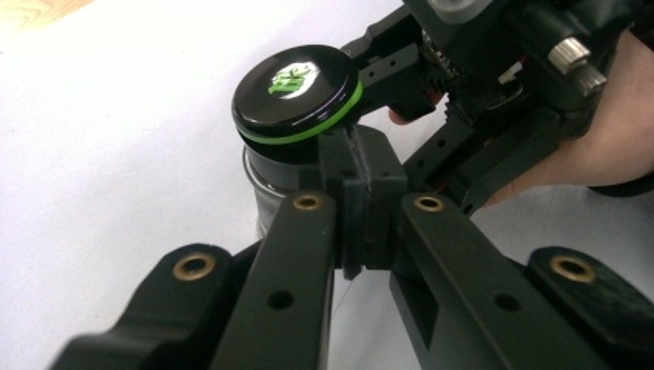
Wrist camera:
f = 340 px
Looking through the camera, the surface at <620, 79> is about 13 centimeters away.
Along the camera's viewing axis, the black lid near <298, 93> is 10 centimeters out.
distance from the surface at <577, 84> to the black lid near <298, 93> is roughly 7 centimeters
